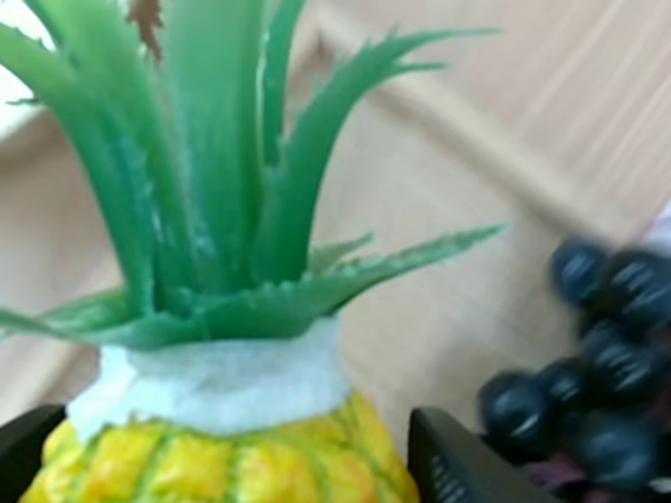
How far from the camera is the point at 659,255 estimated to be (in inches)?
6.45

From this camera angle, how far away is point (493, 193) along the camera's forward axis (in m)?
0.209

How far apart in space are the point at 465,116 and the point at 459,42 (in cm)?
3.9

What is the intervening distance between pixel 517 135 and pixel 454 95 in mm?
24

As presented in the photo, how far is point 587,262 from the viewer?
179mm

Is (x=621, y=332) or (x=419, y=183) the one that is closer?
(x=621, y=332)

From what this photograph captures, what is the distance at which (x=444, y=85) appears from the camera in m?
0.221

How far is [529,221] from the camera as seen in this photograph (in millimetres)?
208

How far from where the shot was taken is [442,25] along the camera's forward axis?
0.223 m

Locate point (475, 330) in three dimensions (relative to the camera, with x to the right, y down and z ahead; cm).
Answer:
(4.2, 2.4, 20.6)

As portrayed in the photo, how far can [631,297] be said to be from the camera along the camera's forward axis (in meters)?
0.163

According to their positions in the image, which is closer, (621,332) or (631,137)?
(621,332)

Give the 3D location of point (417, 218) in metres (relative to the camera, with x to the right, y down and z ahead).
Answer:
(0.025, -0.010, 0.209)

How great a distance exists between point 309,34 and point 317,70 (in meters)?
0.014

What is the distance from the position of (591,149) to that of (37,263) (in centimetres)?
18.2

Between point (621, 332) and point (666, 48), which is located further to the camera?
point (666, 48)

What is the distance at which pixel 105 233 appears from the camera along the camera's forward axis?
217mm

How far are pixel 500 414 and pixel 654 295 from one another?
0.156ft

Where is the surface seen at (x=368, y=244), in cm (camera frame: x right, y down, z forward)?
(1.0, -0.2, 20.8)

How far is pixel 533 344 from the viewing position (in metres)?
0.206

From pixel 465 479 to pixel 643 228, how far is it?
154mm
